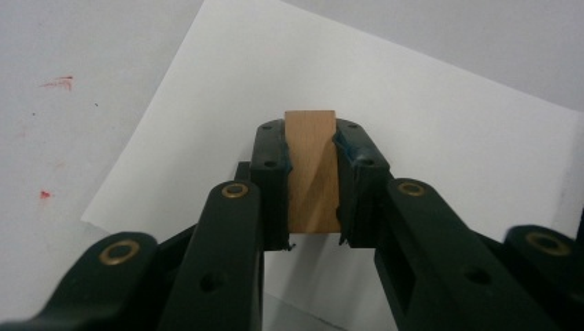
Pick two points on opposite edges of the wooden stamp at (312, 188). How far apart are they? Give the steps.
Real size ~ 3.9 cm
Edge pixels: (309, 111), (314, 232)
Size in the image = sqrt((314 - 309)**2 + (232 - 111)**2) = 121 px
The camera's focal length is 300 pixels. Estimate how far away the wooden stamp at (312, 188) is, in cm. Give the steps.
Depth = focal length * real size / size in the image = 300 * 3.9 / 121 = 9.7 cm
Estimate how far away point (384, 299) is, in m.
0.101
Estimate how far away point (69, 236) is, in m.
0.107
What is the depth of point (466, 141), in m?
0.109
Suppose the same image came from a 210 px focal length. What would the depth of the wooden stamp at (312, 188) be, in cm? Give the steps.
Depth = focal length * real size / size in the image = 210 * 3.9 / 121 = 6.8 cm
